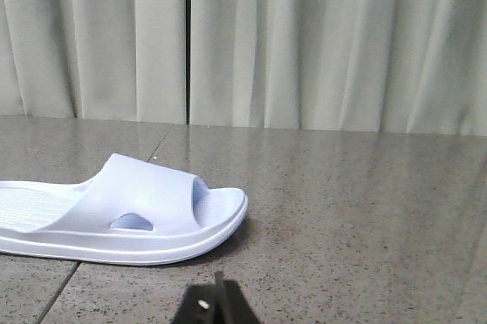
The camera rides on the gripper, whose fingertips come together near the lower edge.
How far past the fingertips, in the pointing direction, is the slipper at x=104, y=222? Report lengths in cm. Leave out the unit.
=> 18.6
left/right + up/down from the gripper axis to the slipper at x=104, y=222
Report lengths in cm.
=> 7.7 left, 5.4 down
